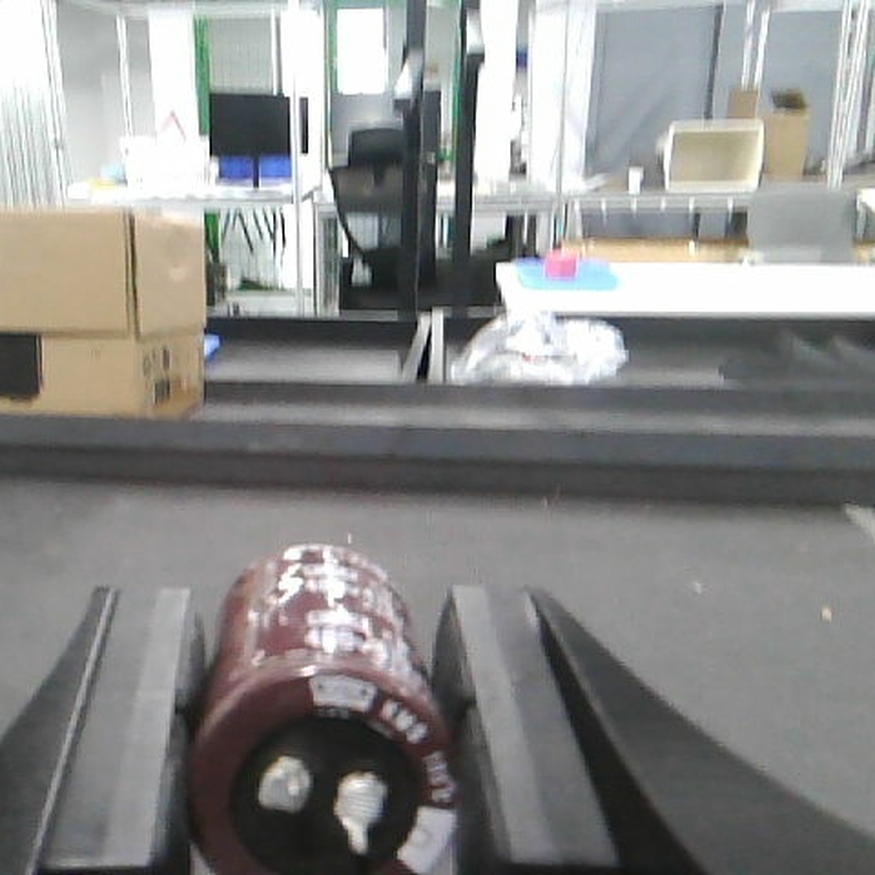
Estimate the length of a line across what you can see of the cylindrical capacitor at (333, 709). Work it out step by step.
Physical size ≈ 2.7 cm
Edge pixels: (199, 709), (440, 709)
Apparent size = 440 - 199 = 241 px
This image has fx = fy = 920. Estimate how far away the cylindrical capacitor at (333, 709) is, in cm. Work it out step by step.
Distance from the camera = focal length * physical size / apparent size = 920 * 2.7 / 241 = 10.3 cm
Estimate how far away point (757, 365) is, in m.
1.590
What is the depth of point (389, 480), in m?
0.947
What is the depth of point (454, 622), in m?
0.110
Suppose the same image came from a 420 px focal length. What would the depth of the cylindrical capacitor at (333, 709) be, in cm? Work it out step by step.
Distance from the camera = focal length * physical size / apparent size = 420 * 2.7 / 241 = 4.7 cm
